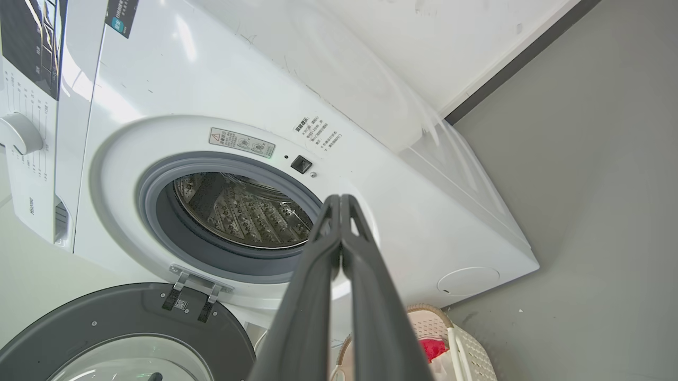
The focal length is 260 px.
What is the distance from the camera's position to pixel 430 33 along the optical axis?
2.482 feet

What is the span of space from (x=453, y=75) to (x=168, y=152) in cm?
82.4

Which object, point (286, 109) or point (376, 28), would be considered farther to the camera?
point (376, 28)

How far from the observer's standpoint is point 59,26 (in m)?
0.246

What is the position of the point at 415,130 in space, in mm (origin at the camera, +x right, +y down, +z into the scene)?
(137, -99, 461)

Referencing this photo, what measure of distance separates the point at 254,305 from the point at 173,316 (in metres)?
0.170

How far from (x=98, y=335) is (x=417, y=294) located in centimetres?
59.4

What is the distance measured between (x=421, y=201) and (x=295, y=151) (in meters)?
0.186

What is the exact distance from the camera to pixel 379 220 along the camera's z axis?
0.391 m

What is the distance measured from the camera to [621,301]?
1.219 feet

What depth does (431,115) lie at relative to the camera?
714 mm

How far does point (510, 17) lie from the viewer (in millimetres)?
707

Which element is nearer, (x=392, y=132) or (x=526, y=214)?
(x=392, y=132)

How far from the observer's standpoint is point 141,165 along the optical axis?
1.230ft

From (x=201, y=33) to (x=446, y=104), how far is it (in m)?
0.831

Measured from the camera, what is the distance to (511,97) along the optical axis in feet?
2.519

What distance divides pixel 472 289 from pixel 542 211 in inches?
8.68

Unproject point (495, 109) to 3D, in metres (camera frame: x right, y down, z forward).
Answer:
(0.487, -0.238, 0.799)

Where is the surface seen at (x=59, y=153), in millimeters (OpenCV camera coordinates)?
(-391, -47, 353)

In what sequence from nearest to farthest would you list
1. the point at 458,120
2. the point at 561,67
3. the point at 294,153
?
the point at 294,153 < the point at 561,67 < the point at 458,120

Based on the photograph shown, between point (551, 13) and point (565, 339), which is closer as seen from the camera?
point (565, 339)

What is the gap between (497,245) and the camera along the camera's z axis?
0.425 meters

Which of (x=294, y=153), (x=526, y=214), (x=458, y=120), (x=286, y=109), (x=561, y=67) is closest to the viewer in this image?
(x=286, y=109)
